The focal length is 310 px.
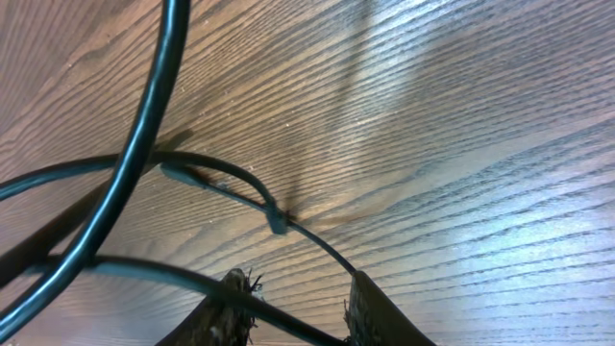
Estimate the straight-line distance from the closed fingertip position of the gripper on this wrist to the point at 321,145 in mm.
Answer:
100

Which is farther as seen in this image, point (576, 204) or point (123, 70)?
point (123, 70)

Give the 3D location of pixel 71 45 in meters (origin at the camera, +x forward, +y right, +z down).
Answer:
(0.237, -0.179, -0.096)

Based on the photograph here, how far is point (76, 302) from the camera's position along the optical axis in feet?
1.414

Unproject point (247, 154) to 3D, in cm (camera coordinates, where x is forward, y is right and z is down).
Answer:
(20.6, -3.8, -1.1)

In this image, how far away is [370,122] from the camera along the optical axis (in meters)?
0.164

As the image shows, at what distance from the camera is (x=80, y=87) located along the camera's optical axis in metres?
0.252

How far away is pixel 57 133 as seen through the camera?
0.291 meters

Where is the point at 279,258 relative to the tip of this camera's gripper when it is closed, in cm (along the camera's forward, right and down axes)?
(13.5, -1.9, 2.9)

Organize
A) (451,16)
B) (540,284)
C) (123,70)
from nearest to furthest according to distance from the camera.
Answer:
(451,16) < (540,284) < (123,70)

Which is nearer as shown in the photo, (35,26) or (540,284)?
(540,284)

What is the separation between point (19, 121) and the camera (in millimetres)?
312

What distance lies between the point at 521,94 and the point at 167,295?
1.114ft

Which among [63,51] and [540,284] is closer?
[540,284]

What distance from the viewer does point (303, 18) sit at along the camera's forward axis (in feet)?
0.518

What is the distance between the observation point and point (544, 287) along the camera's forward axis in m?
0.159

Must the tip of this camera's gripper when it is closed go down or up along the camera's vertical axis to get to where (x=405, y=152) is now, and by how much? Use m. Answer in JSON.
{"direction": "up", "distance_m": 0.045}

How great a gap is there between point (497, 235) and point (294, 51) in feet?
0.468

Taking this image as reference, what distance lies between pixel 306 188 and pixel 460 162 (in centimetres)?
8.9

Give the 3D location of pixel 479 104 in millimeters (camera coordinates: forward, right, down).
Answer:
(140, 79, -30)

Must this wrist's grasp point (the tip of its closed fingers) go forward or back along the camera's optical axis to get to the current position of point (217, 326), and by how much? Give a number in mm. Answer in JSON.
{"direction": "back", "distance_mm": 32}

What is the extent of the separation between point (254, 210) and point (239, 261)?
2.20 inches

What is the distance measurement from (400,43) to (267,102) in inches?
3.15

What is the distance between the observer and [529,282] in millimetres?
161

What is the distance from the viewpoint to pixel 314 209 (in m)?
0.200

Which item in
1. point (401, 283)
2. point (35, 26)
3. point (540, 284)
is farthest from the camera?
point (35, 26)

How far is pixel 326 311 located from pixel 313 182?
0.105 meters
